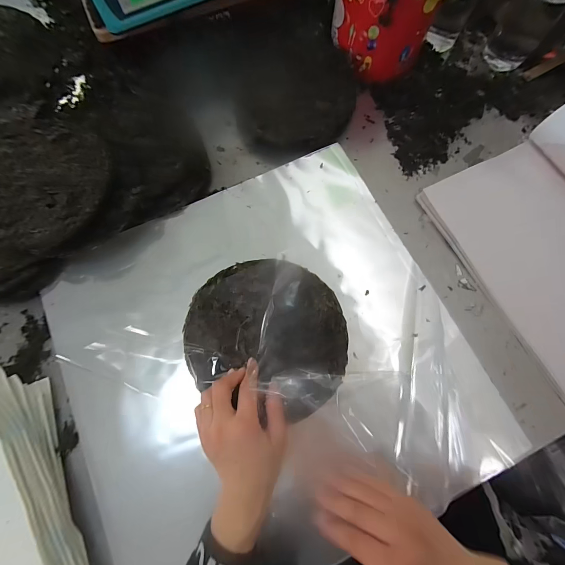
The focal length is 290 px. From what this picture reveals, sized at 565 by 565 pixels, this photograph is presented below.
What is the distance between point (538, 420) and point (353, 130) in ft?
1.65

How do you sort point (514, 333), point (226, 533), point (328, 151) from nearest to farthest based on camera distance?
point (226, 533)
point (514, 333)
point (328, 151)

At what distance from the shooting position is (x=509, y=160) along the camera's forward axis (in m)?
0.47

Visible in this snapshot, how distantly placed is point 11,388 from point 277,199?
1.392 ft

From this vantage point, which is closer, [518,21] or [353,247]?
[353,247]

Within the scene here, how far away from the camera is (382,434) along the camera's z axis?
1.153ft

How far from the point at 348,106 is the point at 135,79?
363mm

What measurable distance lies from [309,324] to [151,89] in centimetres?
47.9

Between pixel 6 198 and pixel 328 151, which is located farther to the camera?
pixel 328 151

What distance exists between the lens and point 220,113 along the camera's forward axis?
49.9 centimetres

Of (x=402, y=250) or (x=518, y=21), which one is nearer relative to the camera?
(x=402, y=250)

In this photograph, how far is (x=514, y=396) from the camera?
386 mm

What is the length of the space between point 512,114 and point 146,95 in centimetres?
62.5

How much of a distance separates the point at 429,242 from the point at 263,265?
0.856 feet

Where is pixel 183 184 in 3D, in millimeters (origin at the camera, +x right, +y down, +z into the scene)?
(-148, -147, 436)

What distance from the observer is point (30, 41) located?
19.83 inches

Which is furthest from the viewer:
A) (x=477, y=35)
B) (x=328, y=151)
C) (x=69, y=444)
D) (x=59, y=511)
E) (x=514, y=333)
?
(x=477, y=35)

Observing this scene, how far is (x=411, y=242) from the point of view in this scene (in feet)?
1.48

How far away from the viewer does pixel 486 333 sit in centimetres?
40.8

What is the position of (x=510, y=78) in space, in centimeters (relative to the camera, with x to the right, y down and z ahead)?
(40.6, -36.3, 52.1)

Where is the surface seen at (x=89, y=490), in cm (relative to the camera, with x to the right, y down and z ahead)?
(-23.5, 25.2, 35.6)

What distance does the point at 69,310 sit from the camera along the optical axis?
1.393ft

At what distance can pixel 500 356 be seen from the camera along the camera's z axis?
399 mm
